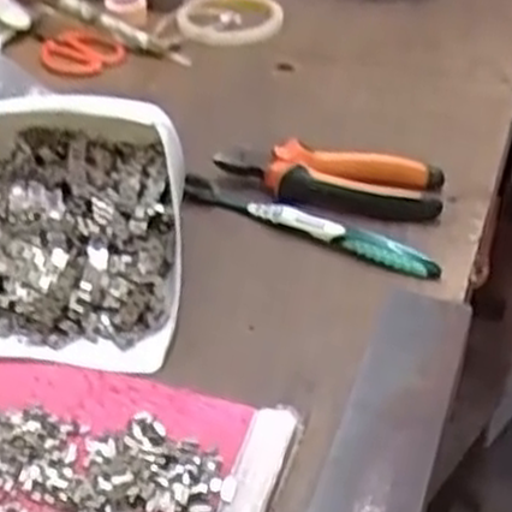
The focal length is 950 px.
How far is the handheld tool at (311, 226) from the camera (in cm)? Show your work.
Opposite edges: (184, 180), (440, 272)
Actual span across the line of sight ≈ 17.4 cm
Apparent span = √((440 - 184)² + (272 - 180)²) = 272 px
Distance = focal length × actual span / apparent span = 950 × 17.4 / 272 = 60.8 cm
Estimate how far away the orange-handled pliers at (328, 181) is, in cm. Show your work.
Opposite edges: (212, 160), (440, 198)
Actual span across the line of sight ≈ 15.7 cm
Apparent span = √((440 - 212)² + (198 - 160)²) = 231 px
Distance = focal length × actual span / apparent span = 950 × 15.7 / 231 = 64.6 cm
